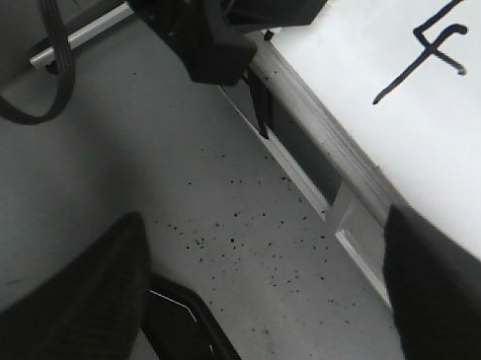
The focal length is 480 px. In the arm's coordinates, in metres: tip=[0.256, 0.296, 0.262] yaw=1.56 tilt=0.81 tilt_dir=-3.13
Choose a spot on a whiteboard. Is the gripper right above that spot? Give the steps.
Whiteboard: at (477, 148)
Where the gripper would land: (283, 338)
Gap right in the picture ≈ 0.098 m
Gap up in the picture ≈ 0.062 m
Picture right, in the arm's axes = (cos(yaw), sin(yaw)) = (cos(1.56), sin(1.56)) = (0.011, 1.000)
Picture up, in the arm's axes = (-sin(yaw), cos(yaw)) = (-1.000, 0.011)
Move = gap right * picture right + gap up * picture up = 0.098 * (0.011, 1.000) + 0.062 * (-1.000, 0.011) = (-0.061, 0.099) m
New position = tip + move = (0.256, 0.296) + (-0.061, 0.099) = (0.195, 0.395) m
Distance to move = sqrt((-0.061)^2 + 0.099^2) = 0.116 m
Lined up (within 0.02 m)? 0.116 >= 0.02, so no
